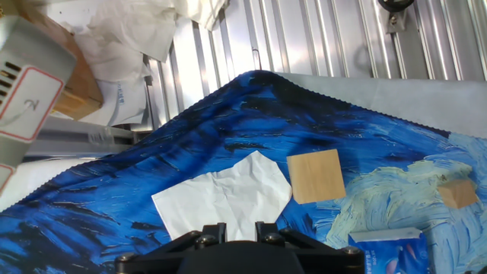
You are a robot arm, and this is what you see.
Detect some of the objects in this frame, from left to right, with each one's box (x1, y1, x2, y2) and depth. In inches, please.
- blue painted cloth: [0, 72, 487, 273], 18.4 in
- brown cardboard box: [0, 0, 103, 119], 16.5 in
- white crumpled paper: [75, 0, 226, 81], 18.8 in
- white crumpled paper: [152, 151, 291, 241], 18.4 in
- small wooden block: [287, 149, 346, 204], 16.5 in
- blue plastic packet: [349, 228, 430, 274], 16.8 in
- small wooden block: [438, 180, 478, 209], 17.5 in

